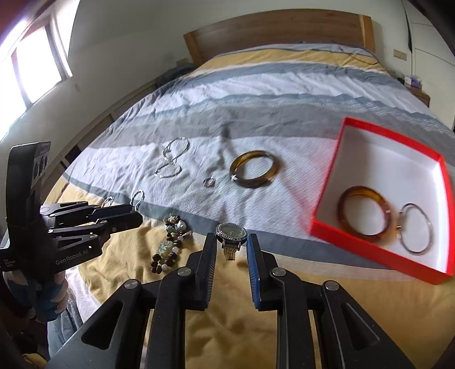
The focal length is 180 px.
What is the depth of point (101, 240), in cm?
11.0
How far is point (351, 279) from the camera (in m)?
0.127
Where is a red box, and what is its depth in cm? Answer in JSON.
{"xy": [327, 196], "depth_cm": 19.3}
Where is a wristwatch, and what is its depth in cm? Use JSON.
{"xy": [232, 237], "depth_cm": 11.6}
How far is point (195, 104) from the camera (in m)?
0.560
